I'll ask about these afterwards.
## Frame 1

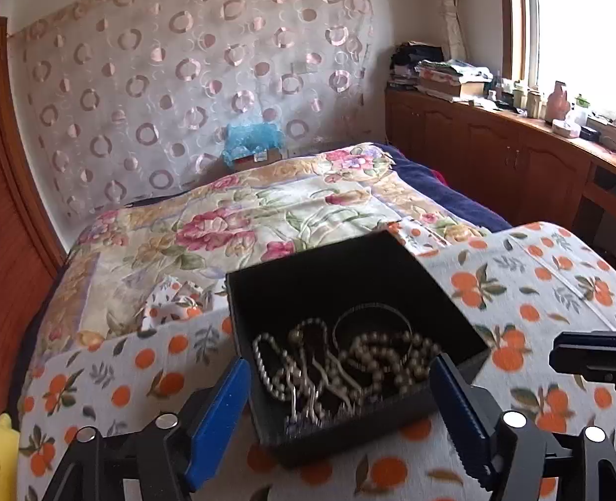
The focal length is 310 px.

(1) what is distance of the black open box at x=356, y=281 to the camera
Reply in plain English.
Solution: I'd estimate 0.23 m.
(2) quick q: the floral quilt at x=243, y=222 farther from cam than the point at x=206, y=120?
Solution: No.
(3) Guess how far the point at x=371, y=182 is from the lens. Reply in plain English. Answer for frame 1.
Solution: Approximately 1.11 m.
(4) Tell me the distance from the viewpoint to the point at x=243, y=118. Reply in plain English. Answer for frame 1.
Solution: 1.79 m, roughly.
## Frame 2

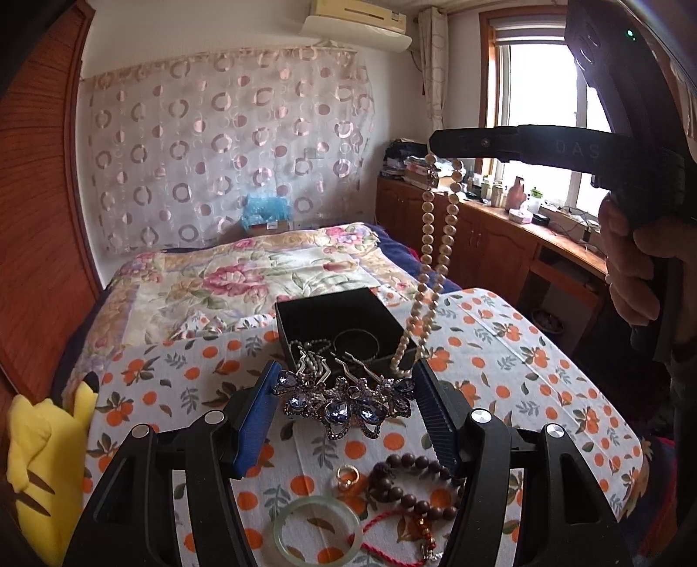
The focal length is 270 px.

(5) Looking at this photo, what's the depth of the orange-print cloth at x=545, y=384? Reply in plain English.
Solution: I'd say 0.29 m.
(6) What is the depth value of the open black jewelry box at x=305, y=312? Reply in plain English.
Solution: Maybe 0.34 m.
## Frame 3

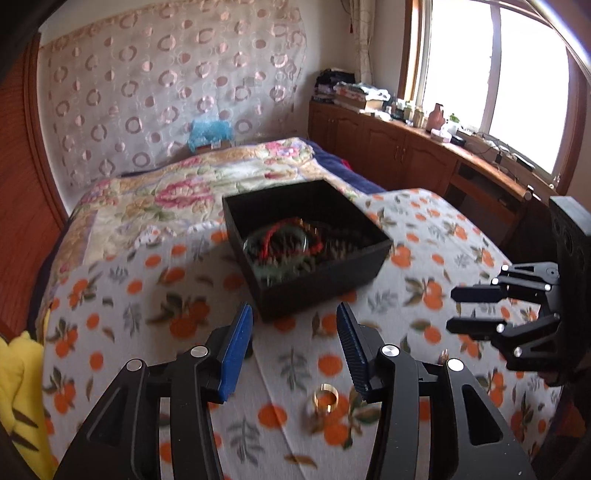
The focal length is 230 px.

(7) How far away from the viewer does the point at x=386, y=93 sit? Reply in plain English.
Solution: Estimated at 1.38 m.
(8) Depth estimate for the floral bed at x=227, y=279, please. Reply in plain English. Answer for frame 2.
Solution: Maybe 1.03 m.
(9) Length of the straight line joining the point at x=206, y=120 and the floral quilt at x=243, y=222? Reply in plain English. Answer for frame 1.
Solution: roughly 1.12 m
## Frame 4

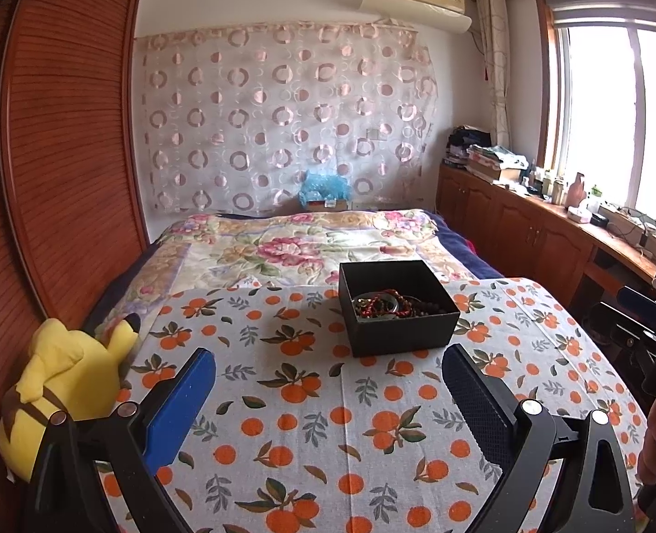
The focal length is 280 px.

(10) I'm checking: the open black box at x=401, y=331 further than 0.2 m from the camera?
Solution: Yes.
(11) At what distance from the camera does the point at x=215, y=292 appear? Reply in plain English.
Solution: The depth is 0.42 m.
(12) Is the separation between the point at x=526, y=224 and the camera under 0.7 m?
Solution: No.
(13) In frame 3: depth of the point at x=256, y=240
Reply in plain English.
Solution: Depth: 0.25 m.
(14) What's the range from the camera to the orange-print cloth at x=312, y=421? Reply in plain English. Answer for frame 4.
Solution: The depth is 0.24 m.
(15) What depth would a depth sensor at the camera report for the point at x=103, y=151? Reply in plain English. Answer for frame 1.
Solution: Looks like 1.53 m.
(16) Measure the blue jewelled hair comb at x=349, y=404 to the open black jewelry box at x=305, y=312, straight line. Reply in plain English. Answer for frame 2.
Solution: Around 0.24 m.
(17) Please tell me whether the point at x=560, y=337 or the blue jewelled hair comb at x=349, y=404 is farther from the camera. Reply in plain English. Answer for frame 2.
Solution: The point at x=560, y=337 is farther.
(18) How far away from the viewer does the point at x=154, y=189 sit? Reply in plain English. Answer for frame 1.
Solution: Approximately 1.79 m.
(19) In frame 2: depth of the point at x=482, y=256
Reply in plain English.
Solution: I'd say 1.42 m.
